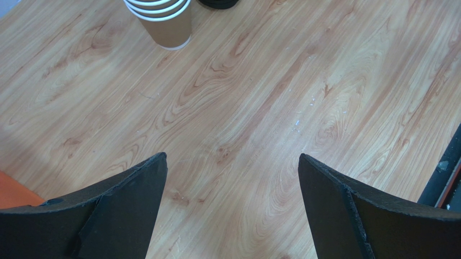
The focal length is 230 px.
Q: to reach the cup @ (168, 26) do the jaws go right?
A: Nope.
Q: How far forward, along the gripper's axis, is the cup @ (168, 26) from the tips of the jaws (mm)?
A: 231
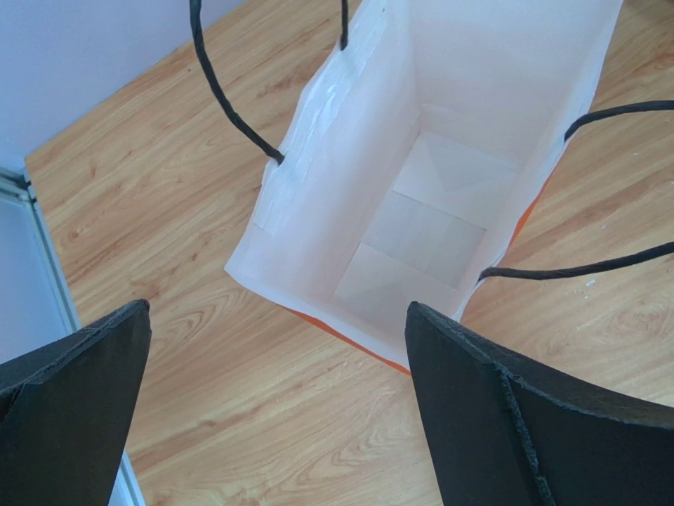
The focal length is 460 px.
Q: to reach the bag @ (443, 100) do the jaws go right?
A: Yep.
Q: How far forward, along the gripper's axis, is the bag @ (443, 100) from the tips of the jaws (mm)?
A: 295
